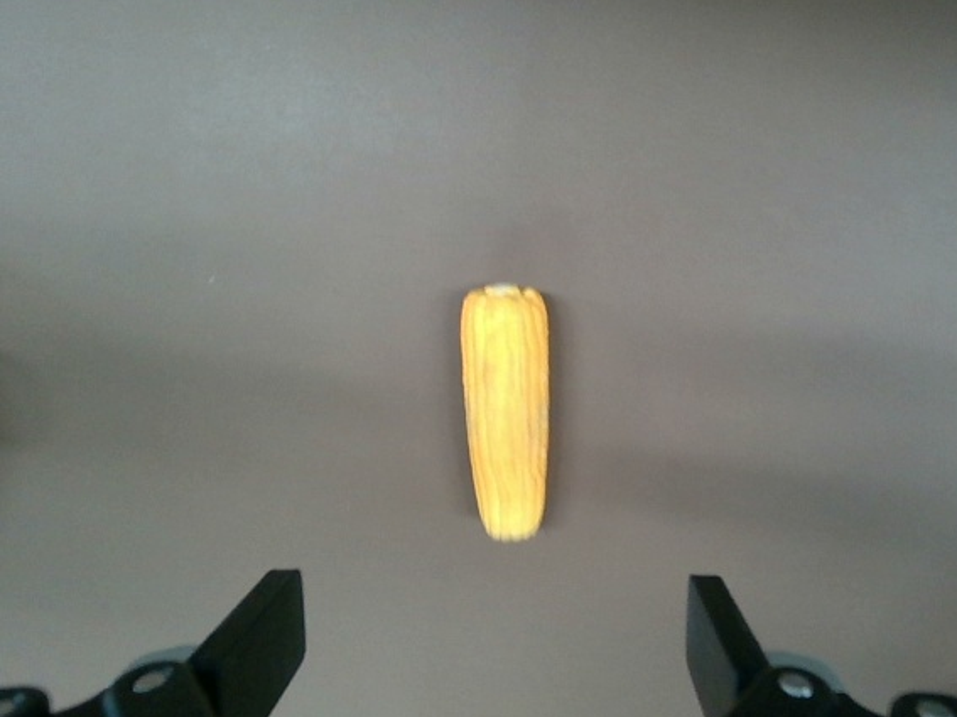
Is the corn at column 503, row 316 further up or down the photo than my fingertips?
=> up
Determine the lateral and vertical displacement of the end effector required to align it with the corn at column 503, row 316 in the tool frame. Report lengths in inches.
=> 0.4 to the left, 2.2 up
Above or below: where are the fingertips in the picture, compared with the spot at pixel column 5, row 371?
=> below
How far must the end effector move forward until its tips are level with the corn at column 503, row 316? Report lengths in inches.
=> 8.2
